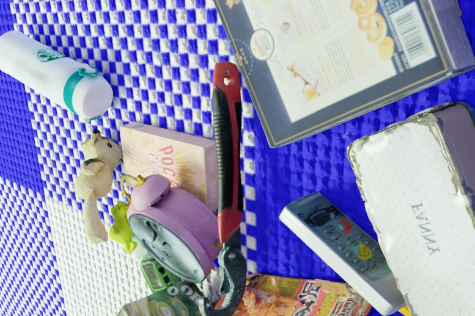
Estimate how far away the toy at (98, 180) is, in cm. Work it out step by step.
Edge pixels: (108, 137), (89, 240)
True size ≈ 14.4 cm
Size in the image = √((108 - 89)² + (240 - 137)²) = 105 px
Focal length ≈ 560 px
Depth = focal length · true size / size in the image = 560 · 14.4 / 105 = 76.8 cm
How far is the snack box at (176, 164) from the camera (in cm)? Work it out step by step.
Edge pixels: (122, 154), (217, 176)
True size ≈ 12.1 cm
Size in the image = √((217 - 122)² + (176 - 154)²) = 98 px
Depth = focal length · true size / size in the image = 560 · 12.1 / 98 = 69.1 cm
